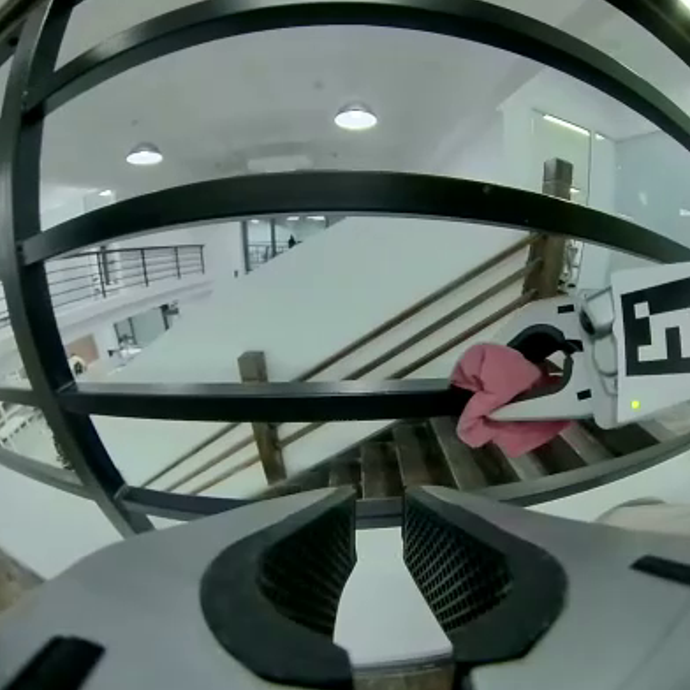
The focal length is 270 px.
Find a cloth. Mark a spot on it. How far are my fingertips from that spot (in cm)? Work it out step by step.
Where the fingertips would meet: pixel (401, 481), depth ≈ 11.0 cm
Cloth: pixel (495, 395), depth ≈ 20.7 cm
Forward = object depth - fingertip depth = 20.7 - 11.0 = 9.7 cm
Right of the fingertips ≈ 8.3 cm
Down from the fingertips ≈ -2.4 cm
Straight-line distance = √(forward² + right² + down²) = √(9.7² + 8.3² + (-2.4)²) = 13.0 cm
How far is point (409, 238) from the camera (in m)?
1.609
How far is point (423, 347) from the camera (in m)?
1.856
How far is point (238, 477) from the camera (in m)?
2.167
